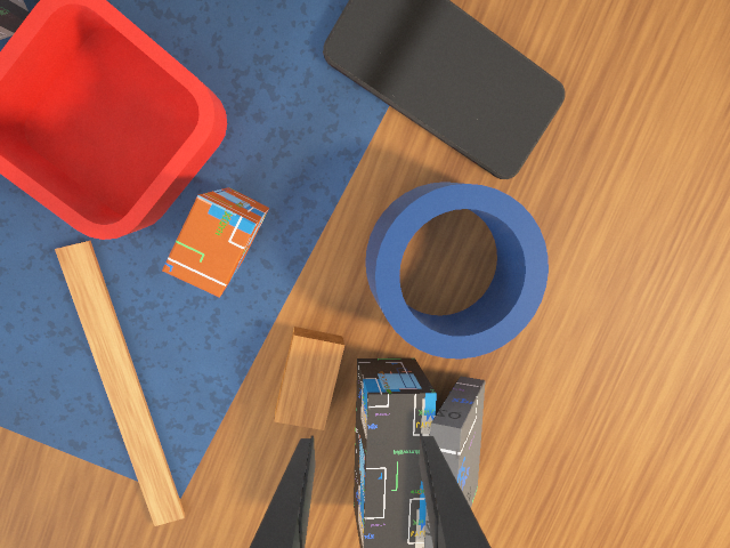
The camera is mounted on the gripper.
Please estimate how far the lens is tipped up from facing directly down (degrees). 13 deg.
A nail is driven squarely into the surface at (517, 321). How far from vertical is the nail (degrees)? 0 deg.
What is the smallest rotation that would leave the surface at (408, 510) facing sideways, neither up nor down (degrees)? 90 deg.
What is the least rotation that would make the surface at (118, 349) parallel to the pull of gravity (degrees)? 89 deg.
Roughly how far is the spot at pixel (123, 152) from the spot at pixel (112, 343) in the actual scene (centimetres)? 12.0 centimeters.
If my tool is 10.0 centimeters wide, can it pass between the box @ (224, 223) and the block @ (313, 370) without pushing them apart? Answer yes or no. No.
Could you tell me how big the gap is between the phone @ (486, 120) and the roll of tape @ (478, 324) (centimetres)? 1.2 centimeters.
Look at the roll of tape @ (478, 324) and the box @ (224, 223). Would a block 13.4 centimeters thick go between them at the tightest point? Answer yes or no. No.
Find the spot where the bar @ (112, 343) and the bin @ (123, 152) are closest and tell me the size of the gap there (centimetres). 1.7 centimeters.
